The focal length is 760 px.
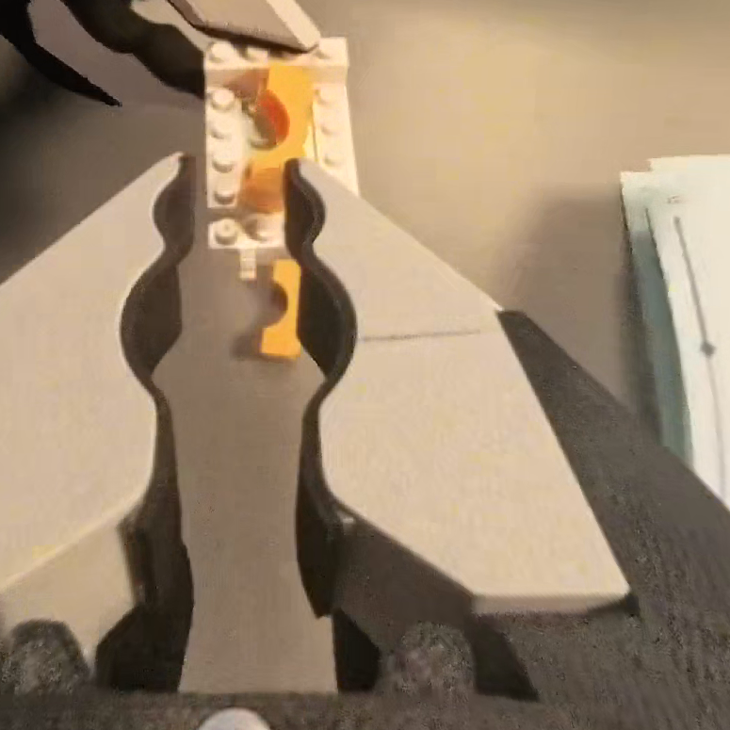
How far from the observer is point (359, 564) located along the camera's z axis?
0.075 meters

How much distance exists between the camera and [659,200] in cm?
22.2

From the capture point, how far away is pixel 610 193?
0.255 meters

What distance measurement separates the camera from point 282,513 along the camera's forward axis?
0.771 ft

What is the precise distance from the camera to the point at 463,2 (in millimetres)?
273

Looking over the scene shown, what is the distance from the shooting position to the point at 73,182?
261mm

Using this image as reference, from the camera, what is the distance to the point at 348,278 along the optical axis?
0.333 feet
